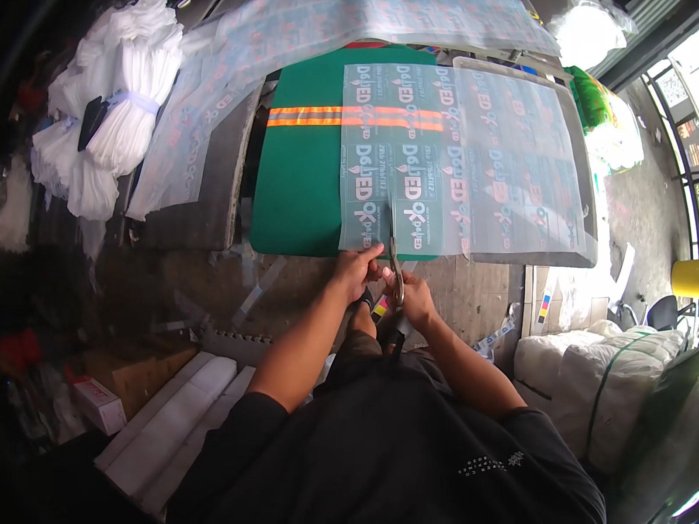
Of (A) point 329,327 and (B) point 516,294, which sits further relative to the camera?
(B) point 516,294

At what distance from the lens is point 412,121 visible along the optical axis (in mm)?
523

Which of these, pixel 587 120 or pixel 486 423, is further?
pixel 587 120

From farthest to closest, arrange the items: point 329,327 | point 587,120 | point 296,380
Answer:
point 587,120, point 329,327, point 296,380

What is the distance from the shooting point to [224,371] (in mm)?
1307

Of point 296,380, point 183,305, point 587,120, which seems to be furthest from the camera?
point 183,305

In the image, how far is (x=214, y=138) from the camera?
58.1 centimetres

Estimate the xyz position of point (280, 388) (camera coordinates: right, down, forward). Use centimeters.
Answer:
(-9.6, 17.0, 32.8)

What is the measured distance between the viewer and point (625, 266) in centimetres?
133.4

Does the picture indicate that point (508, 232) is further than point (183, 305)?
No

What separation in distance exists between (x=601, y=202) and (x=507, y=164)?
1.824 m

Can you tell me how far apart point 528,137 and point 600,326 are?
1.475m

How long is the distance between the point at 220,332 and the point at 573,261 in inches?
64.77

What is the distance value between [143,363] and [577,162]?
1.935 metres

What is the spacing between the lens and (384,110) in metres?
0.533

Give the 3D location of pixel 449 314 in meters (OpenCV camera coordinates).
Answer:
(0.514, 0.275, 1.312)

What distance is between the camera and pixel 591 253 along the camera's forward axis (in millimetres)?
471

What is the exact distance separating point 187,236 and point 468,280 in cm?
124.2

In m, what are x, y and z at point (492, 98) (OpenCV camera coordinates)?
(0.346, -0.411, 0.508)

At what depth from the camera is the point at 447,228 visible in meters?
0.514

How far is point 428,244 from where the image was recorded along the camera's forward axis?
516 mm

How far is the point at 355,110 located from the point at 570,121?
1.970ft

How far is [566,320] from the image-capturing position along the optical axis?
4.051 ft
